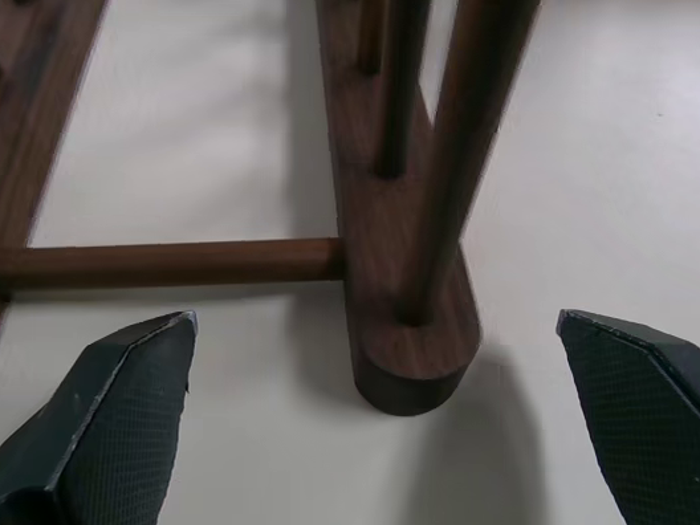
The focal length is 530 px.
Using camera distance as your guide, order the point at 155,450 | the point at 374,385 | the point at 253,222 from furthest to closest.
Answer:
the point at 253,222, the point at 374,385, the point at 155,450

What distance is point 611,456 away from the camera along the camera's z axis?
8.3 centimetres

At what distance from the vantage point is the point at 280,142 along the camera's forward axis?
0.529 feet

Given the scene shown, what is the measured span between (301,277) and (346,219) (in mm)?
17

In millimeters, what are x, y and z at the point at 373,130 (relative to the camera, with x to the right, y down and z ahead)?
(6, -34, 137)

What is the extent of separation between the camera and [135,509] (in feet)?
0.225

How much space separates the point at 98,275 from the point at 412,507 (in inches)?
3.27

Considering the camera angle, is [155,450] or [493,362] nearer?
[155,450]

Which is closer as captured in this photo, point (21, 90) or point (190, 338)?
point (190, 338)

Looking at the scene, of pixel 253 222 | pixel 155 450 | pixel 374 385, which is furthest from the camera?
pixel 253 222

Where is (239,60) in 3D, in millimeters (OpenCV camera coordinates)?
(-39, -71, 186)

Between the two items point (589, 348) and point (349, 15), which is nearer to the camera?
point (589, 348)

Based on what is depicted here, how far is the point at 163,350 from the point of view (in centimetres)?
8.3

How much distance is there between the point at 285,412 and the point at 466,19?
0.258ft

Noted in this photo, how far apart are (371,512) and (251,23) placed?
17.8 centimetres

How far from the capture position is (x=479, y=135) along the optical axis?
0.074 m

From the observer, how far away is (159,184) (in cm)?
14.8

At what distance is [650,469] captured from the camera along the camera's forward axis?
7.3 cm

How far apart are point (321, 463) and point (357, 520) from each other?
0.012 metres

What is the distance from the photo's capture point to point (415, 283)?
96 mm

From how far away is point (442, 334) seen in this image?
0.334ft

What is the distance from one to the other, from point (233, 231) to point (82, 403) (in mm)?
81

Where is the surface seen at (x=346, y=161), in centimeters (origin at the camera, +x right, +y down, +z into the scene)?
(-0.1, -2.5, 13.0)
